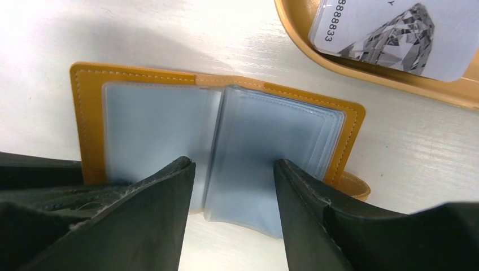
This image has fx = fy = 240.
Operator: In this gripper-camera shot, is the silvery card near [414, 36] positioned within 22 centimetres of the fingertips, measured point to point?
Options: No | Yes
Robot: Yes
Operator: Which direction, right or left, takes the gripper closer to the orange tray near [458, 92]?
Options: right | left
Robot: right
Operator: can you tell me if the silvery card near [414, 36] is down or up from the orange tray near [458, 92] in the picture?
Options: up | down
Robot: up
